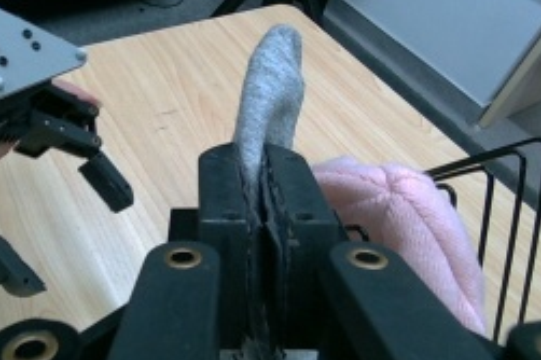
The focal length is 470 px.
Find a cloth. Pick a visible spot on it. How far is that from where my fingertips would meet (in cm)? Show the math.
Where the fingertips would meet: at (245, 188), depth ≈ 11.2 cm
Cloth: at (384, 199), depth ≈ 21.7 cm
Ahead = object depth - fingertip depth = 21.7 - 11.2 = 10.5 cm
Right of the fingertips ≈ 7.3 cm
Down from the fingertips ≈ 1.3 cm
Straight-line distance = sqrt(ahead^2 + right^2 + down^2) = sqrt(10.5^2 + 7.3^2 + 1.3^2) = 12.9 cm
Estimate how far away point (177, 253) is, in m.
0.07
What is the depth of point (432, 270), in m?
0.21
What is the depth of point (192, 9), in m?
1.65
